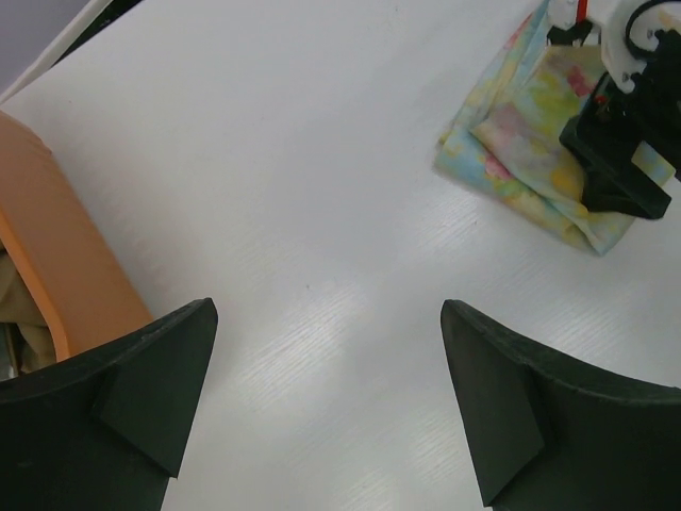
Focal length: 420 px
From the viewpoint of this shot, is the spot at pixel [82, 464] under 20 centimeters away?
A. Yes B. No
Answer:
A
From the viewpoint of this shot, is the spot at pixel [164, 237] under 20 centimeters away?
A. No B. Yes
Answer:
A
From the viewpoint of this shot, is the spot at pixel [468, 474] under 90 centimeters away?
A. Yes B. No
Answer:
A
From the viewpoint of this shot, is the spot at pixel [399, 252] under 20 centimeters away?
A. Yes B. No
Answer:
B
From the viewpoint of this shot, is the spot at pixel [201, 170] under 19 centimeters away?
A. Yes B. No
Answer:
B
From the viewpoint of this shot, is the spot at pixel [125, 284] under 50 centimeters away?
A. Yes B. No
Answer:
A
